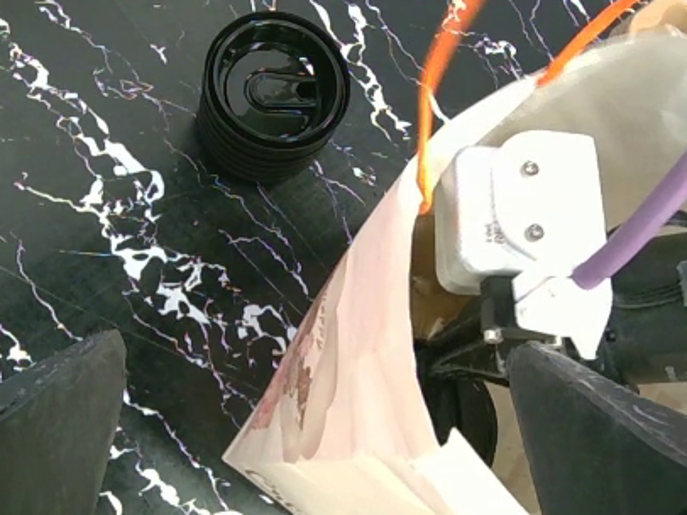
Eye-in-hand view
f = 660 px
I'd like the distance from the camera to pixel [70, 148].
42.5 cm
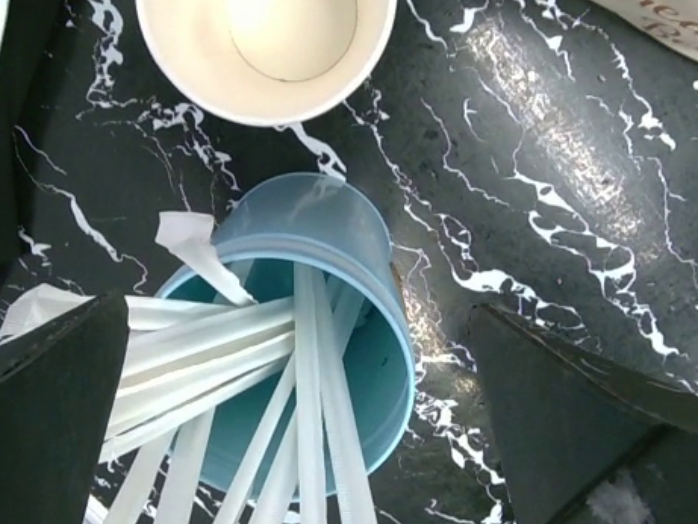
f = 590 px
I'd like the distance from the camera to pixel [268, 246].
20.8 cm
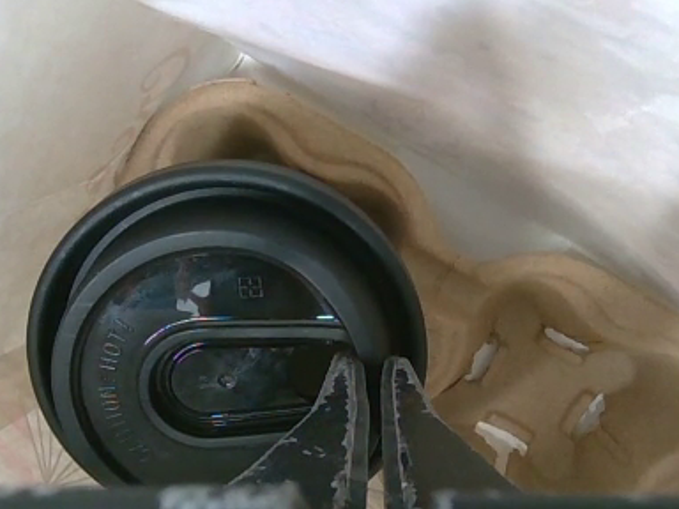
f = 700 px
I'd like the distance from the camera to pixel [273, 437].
14.9 cm
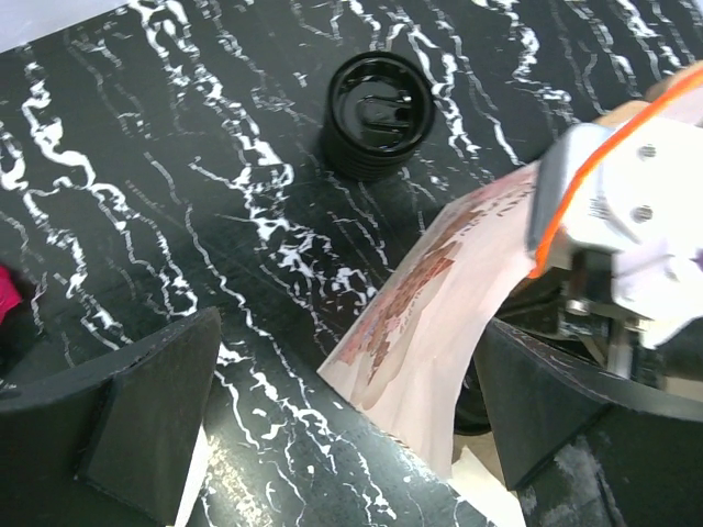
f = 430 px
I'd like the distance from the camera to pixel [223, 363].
37.1 cm
